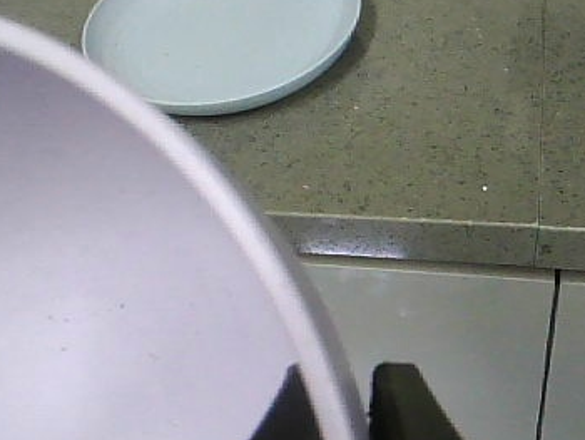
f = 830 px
point [167, 357] observed depth (inches) = 6.1
point [500, 143] observed depth (inches) = 22.1
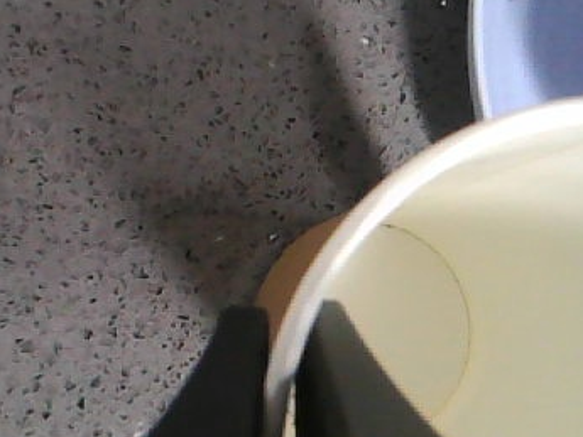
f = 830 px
point [223, 326] observed depth (inches) = 4.2
point [337, 110] observed depth (inches) = 9.3
